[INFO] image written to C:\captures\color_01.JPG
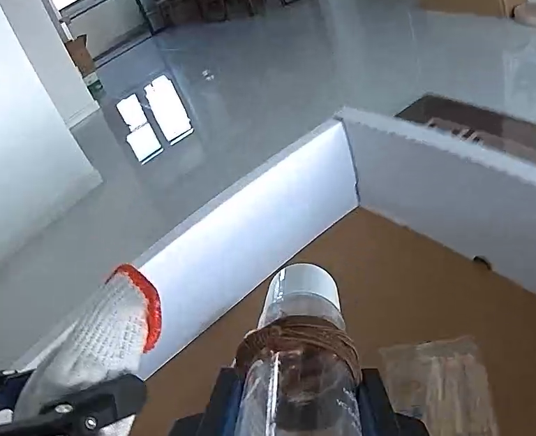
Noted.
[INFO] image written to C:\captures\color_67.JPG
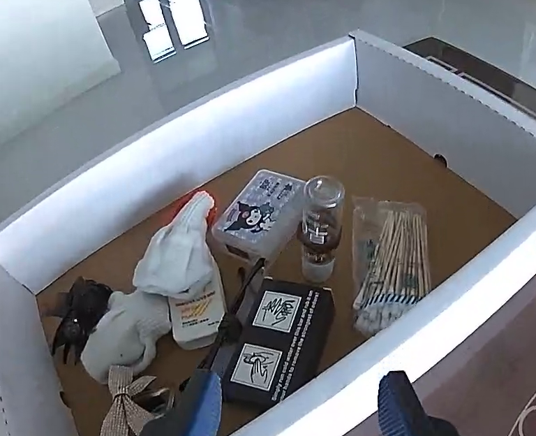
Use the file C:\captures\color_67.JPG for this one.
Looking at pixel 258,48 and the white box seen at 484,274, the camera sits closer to the white box seen at 484,274.
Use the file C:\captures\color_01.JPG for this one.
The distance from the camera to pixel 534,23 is 1.90 m.
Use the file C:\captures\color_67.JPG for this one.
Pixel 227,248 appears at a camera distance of 0.40 m.
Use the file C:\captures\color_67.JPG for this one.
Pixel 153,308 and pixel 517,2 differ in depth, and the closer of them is pixel 153,308.
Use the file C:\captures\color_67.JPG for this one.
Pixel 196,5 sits 2.47 m from the camera.
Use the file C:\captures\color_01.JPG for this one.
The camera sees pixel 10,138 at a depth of 1.64 m.
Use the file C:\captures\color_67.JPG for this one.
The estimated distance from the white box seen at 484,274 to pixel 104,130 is 1.71 m.
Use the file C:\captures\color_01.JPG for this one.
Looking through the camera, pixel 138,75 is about 3.37 m away.
